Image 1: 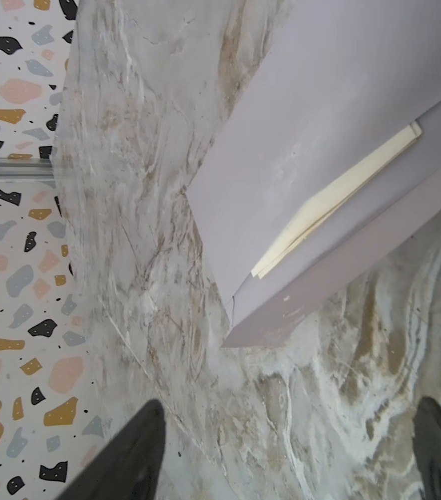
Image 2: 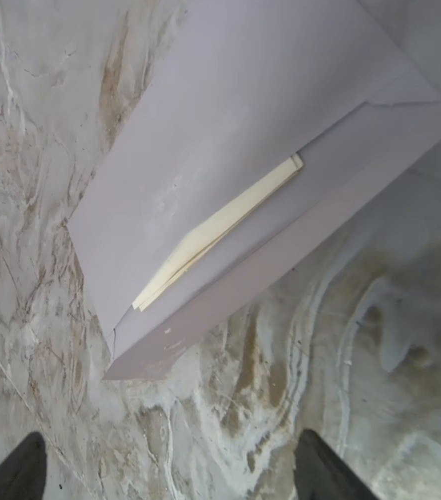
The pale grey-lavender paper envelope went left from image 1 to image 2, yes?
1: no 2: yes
2
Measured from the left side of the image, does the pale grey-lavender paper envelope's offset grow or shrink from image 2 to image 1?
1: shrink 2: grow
2
